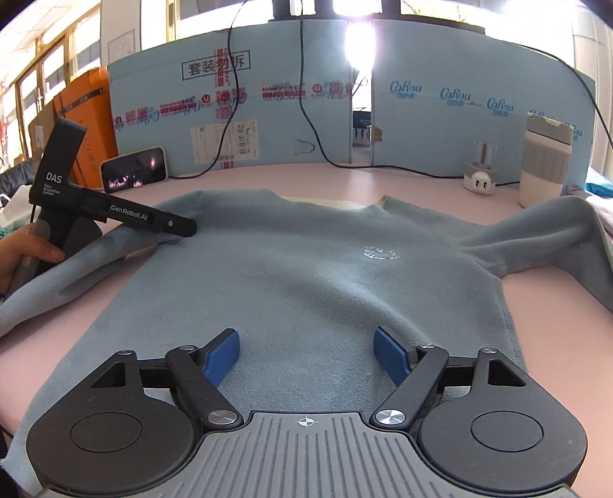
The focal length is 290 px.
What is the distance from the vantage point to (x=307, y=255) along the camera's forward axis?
23.6cm

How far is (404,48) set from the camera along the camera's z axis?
35.5cm

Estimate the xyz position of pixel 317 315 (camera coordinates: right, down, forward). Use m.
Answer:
(0.006, 0.031, 0.177)

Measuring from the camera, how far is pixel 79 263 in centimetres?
18.6

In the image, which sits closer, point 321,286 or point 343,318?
point 343,318

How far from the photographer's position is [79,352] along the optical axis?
4.96 inches

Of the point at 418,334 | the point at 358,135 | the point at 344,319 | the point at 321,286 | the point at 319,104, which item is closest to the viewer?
the point at 418,334

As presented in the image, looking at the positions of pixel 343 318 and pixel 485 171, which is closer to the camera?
pixel 343 318

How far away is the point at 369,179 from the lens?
0.429 m

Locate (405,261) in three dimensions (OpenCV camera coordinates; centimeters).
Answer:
(7.7, -0.3, 22.0)

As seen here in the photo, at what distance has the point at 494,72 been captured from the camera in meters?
0.327

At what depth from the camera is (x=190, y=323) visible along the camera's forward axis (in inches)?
6.74

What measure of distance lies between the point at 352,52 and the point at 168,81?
33.5cm

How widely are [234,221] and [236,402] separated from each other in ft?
0.618

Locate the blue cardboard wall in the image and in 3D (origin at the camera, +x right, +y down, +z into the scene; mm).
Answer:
(299, 115), at (-16, -262, 454)

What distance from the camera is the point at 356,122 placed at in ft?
1.565

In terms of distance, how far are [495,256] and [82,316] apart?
14.09 inches

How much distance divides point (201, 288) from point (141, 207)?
92mm
